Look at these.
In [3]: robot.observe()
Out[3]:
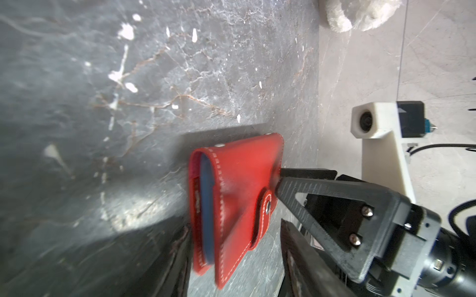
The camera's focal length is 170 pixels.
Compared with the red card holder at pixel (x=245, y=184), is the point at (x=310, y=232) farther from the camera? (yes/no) yes
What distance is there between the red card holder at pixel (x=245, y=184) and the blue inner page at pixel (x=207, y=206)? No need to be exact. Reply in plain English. Around 26mm, point to point.
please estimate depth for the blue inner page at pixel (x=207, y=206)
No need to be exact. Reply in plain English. Roughly 93mm from the viewpoint.
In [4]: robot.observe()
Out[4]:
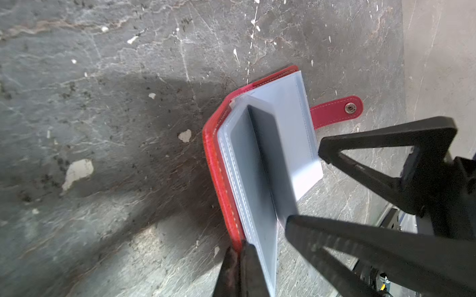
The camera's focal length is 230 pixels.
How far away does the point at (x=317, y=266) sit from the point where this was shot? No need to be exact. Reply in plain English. Roughly 115mm.
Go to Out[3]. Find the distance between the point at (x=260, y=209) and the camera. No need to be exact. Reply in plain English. It's about 123mm away.
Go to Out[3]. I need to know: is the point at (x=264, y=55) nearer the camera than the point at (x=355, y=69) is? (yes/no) yes
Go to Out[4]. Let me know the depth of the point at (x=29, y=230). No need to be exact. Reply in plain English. Depth: 87mm.
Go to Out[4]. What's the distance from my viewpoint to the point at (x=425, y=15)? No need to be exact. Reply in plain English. Roughly 484mm from the viewpoint.
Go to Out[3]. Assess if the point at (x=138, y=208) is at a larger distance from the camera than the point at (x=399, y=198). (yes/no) no
